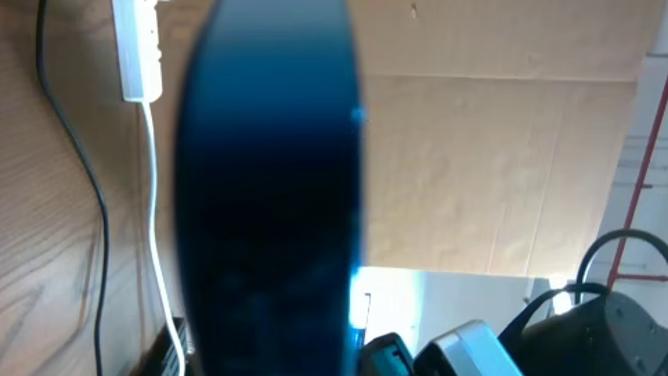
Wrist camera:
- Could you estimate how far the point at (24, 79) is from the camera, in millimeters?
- 306 mm
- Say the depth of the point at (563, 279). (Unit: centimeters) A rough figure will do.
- 100 cm
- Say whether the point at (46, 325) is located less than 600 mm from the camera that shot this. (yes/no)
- Yes
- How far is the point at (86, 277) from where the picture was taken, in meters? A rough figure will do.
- 0.40 m
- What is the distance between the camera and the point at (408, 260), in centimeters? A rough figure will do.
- 100 cm
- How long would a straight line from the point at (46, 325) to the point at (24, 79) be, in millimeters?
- 190 mm
